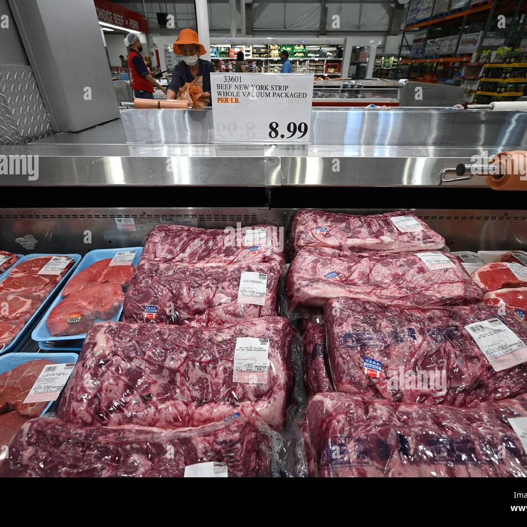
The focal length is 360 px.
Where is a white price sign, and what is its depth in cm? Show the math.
Pixel: (261, 107)
Edges: (212, 106), (310, 107)
Apparent size = sqrt((310 - 212)^2 + (107 - 106)^2) = 98 px
Actual size ≈ 27.6 cm
Depth = focal length * actual size / apparent size = 360 * 27.6 / 98 = 101.4 cm
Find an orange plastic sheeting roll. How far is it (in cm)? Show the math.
Pixel: (159, 104)
Edges: (134, 103), (188, 105)
Apparent size = sqrt((188 - 134)^2 + (105 - 103)^2) = 54 px
Actual size ≈ 26.8 cm
Depth = focal length * actual size / apparent size = 360 * 26.8 / 54 = 178.7 cm
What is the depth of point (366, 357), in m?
0.778
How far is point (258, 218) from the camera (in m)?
1.162
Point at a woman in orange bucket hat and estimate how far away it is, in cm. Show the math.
Pixel: (191, 65)
Edges: (188, 29), (200, 100)
Apparent size = sqrt((200 - 188)^2 + (100 - 29)^2) = 72 px
Actual size ≈ 51.7 cm
Depth = focal length * actual size / apparent size = 360 * 51.7 / 72 = 258.5 cm
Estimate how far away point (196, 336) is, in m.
0.827
